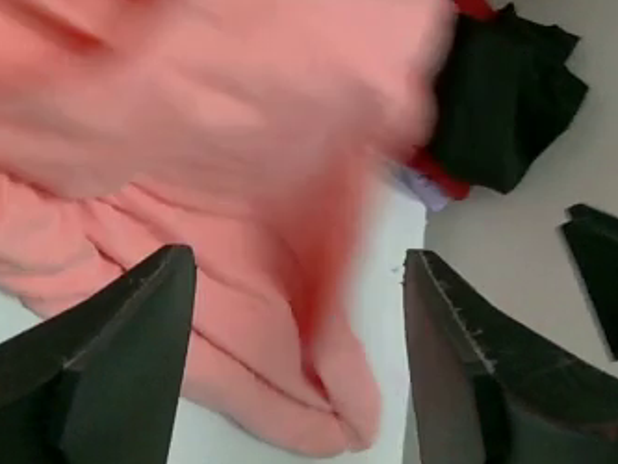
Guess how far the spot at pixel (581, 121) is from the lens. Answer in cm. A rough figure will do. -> approximately 86 centimetres
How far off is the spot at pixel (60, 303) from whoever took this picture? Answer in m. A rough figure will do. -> approximately 0.45 metres
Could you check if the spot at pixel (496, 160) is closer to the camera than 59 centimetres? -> no
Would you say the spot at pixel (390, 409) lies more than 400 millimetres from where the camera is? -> yes
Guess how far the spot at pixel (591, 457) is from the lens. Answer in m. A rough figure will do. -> approximately 0.05 metres
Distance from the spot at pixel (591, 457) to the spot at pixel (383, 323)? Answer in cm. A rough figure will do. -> approximately 78 centimetres
